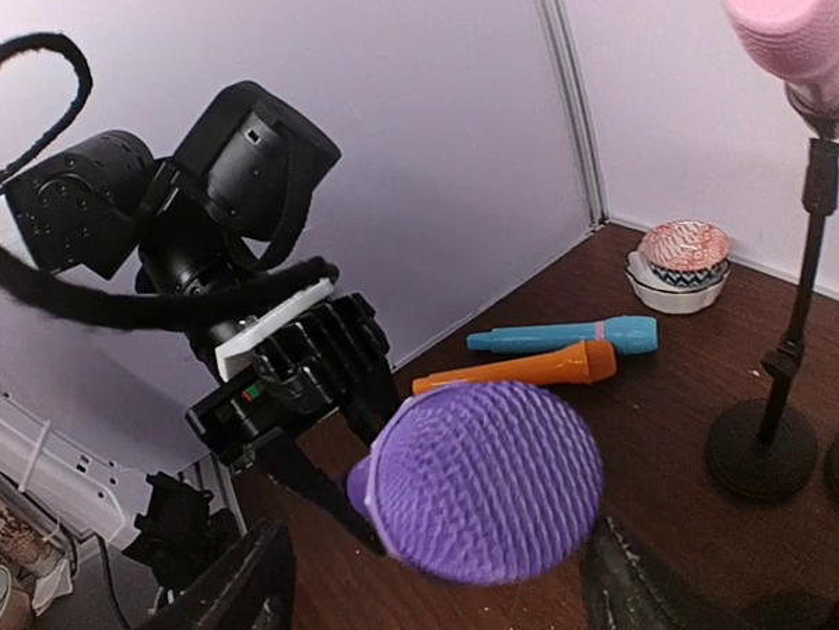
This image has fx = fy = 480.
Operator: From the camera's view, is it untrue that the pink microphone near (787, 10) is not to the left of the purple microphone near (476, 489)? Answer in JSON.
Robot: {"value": "no"}
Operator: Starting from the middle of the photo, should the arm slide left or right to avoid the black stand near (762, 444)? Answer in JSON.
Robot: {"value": "left"}
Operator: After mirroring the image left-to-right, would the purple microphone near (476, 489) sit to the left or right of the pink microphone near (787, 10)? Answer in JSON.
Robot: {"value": "right"}
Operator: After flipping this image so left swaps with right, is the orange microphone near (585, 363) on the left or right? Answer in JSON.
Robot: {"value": "left"}
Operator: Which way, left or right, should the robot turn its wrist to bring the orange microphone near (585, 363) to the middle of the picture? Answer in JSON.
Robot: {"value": "right"}
